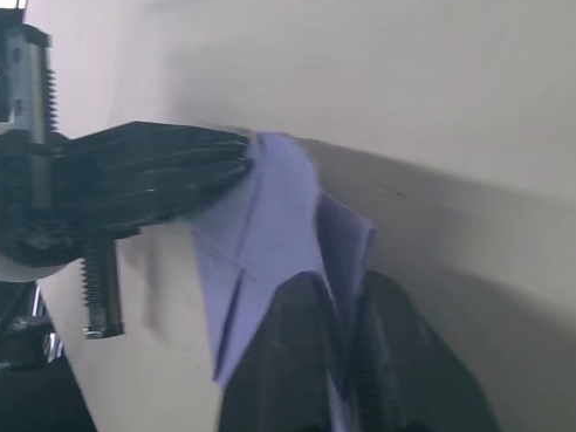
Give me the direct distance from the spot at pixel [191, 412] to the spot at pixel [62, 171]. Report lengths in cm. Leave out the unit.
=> 9.9
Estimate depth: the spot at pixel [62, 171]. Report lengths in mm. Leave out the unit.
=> 163
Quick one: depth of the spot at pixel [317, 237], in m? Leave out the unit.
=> 0.103
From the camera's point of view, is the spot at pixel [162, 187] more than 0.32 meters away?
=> no
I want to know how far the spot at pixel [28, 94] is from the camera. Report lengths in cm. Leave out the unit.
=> 16.5
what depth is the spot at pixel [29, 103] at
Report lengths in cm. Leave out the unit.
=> 16.5
